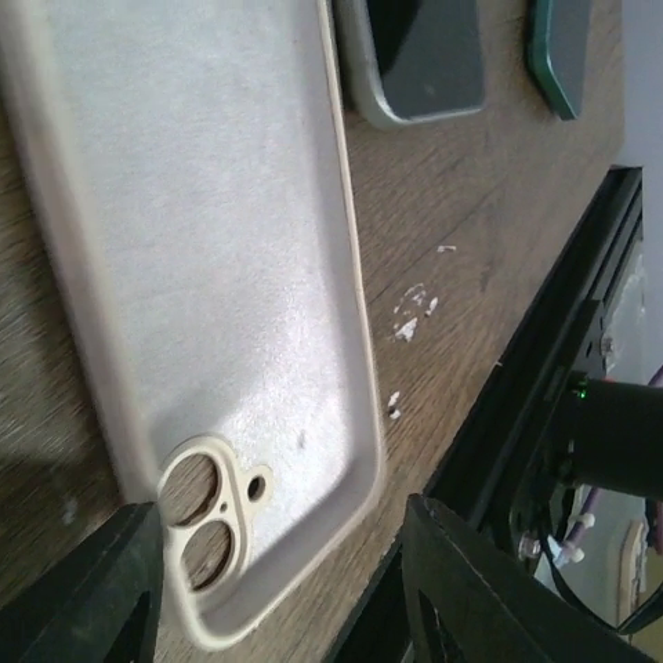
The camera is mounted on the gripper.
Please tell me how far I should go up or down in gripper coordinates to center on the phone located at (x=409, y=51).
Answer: up: 8.1cm
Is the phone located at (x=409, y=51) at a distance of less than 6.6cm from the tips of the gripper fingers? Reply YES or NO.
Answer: NO
